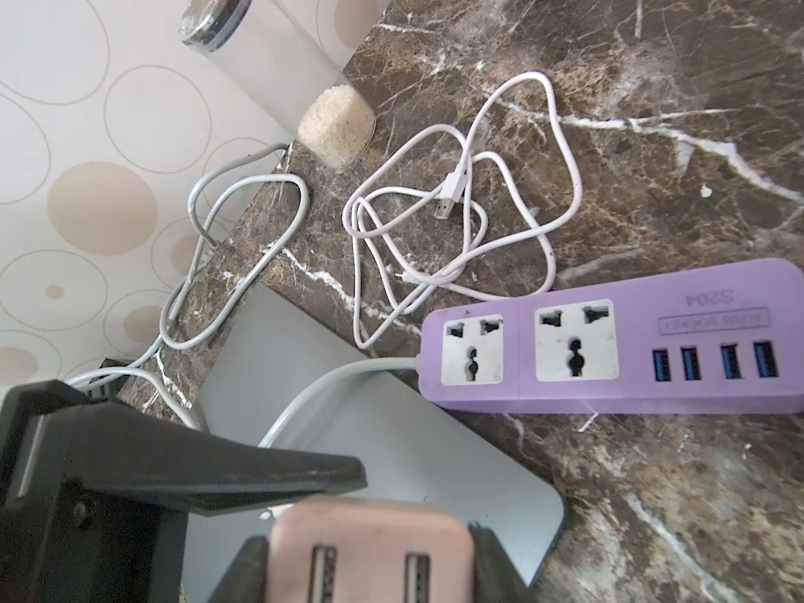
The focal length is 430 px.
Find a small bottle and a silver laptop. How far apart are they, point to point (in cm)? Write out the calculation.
Small bottle: pixel (239, 27), depth ≈ 29.2 cm
Silver laptop: pixel (429, 463), depth ≈ 23.7 cm
Offset in the image plane ≈ 28.2 cm
Depth offset = 29.2 - 23.7 = 5.5 cm
Distance = sqrt(offset in the image plane^2 + depth offset^2) = sqrt(28.2^2 + 5.5^2) = 28.7 cm
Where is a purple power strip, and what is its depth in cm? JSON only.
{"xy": [691, 341], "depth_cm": 16.9}
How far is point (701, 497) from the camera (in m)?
0.176
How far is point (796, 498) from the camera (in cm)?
15.9
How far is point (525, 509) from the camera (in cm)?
20.1
